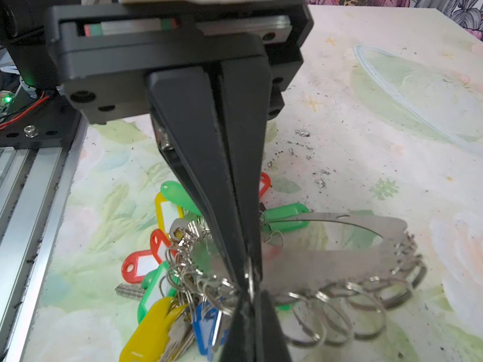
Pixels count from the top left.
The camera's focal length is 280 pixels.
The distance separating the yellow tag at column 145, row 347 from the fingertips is 0.11 m.
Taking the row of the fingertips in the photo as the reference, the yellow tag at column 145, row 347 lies below it.
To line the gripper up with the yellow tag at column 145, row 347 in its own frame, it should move 0.06 m to the left and 0.08 m down.
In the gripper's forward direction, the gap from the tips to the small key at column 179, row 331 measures 0.05 m.
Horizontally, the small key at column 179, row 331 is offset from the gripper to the left.
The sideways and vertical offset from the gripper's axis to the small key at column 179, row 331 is 0.05 m to the left and 0.09 m down.
